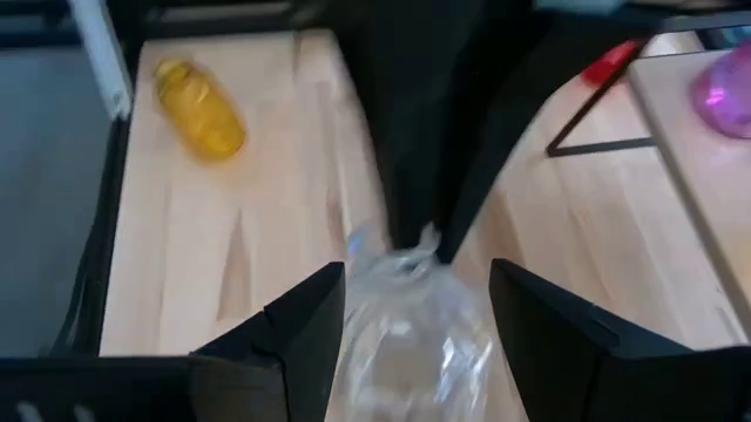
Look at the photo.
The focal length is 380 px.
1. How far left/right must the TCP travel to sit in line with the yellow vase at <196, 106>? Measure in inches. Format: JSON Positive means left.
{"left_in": 7.2}
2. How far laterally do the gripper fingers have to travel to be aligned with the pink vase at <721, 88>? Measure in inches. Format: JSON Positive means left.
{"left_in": -8.7}
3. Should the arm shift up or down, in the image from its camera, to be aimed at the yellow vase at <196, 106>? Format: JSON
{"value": "up"}
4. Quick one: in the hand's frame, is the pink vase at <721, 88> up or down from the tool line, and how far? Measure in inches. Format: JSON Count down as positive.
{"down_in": -1.7}
